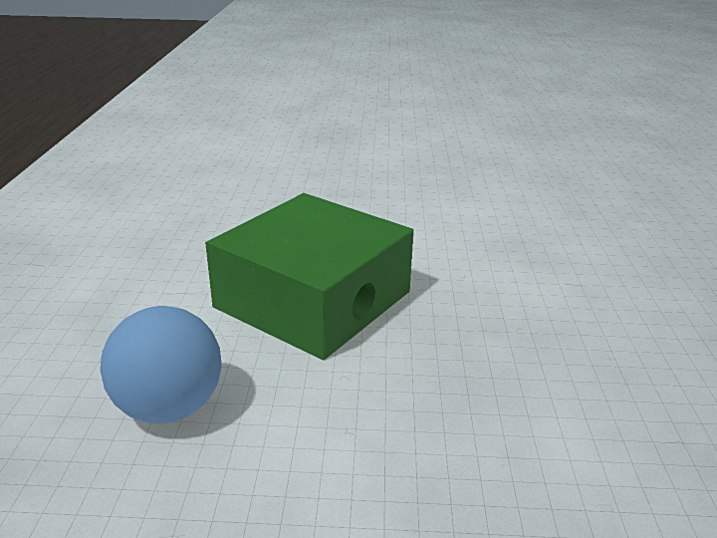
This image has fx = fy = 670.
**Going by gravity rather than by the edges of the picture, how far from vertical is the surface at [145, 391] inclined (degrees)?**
13 deg

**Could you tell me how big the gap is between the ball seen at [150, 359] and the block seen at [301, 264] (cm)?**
3.5 centimeters

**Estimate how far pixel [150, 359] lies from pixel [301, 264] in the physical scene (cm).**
7.5 centimeters

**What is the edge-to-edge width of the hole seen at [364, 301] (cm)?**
1.6 centimeters

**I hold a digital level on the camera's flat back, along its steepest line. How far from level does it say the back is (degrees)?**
59 deg

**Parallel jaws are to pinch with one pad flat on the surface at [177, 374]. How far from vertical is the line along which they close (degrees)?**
64 deg

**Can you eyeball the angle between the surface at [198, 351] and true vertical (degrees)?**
34 deg

